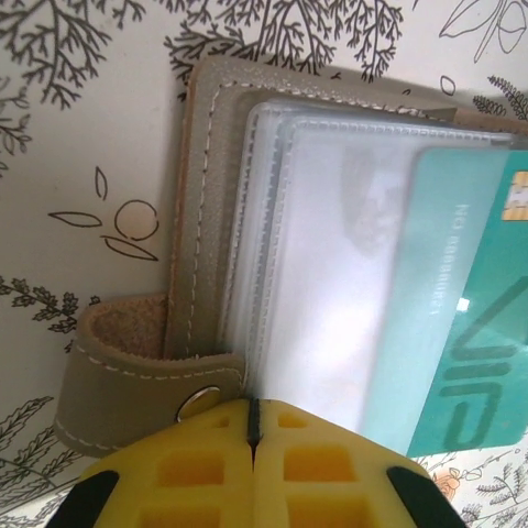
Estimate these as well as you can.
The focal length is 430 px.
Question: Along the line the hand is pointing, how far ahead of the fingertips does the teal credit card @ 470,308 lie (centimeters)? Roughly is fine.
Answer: Approx. 2cm.

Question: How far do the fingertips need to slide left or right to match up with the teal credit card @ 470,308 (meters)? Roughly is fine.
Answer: Estimate: 0.05m to the right.

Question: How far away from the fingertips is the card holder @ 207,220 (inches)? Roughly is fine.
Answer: 2in from the fingertips.

